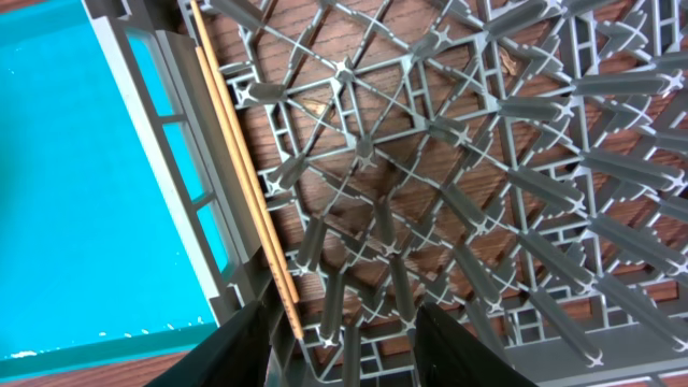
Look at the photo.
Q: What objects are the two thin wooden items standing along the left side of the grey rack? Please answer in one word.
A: Chopsticks
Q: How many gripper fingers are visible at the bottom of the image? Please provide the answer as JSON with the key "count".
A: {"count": 2}
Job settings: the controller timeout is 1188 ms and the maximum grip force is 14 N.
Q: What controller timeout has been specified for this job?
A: The specified controller timeout is 1188 ms.
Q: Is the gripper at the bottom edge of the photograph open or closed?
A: The gripper is open.
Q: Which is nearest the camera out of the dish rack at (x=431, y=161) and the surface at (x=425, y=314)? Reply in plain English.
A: The surface at (x=425, y=314), I think.
